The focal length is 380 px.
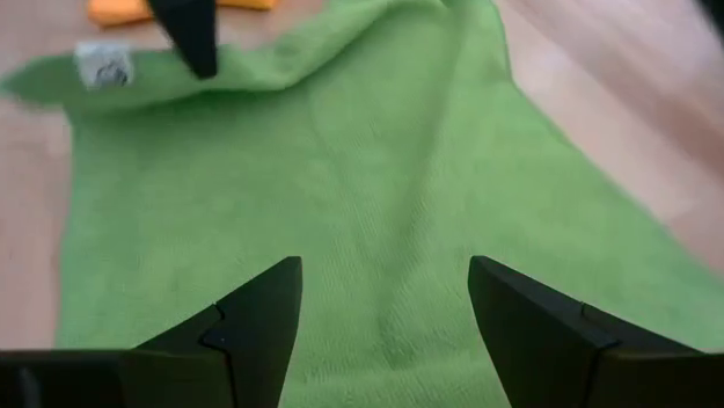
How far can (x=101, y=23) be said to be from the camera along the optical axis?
299 millimetres

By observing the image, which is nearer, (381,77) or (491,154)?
(491,154)

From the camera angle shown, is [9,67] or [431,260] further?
[9,67]

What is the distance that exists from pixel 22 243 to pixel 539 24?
0.359m

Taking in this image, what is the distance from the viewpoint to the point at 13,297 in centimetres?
18.4

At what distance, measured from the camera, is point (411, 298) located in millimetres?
176

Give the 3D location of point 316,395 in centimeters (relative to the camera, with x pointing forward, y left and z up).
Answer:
(15.6, 1.9, -8.0)

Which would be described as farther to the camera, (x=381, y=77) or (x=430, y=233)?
(x=381, y=77)

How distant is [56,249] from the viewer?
19.7cm

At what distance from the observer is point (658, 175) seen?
0.674ft

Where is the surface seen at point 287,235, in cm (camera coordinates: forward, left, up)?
(19.6, 3.9, -1.7)

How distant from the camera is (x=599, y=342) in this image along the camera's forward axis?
0.061 m

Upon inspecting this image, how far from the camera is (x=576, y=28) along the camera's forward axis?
273 millimetres

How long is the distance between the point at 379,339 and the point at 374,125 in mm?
126

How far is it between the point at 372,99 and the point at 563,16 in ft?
0.541

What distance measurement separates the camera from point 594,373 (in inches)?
2.38

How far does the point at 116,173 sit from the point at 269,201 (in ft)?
0.323

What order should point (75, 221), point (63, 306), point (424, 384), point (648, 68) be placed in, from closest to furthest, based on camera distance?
point (424, 384) → point (63, 306) → point (75, 221) → point (648, 68)

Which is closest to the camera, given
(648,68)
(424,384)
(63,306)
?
(424,384)

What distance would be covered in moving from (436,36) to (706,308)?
22.4cm

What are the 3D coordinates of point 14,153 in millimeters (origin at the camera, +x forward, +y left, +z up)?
(233, 220, 32)

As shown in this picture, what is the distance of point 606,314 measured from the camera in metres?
0.072

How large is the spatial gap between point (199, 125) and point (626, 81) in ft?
0.907
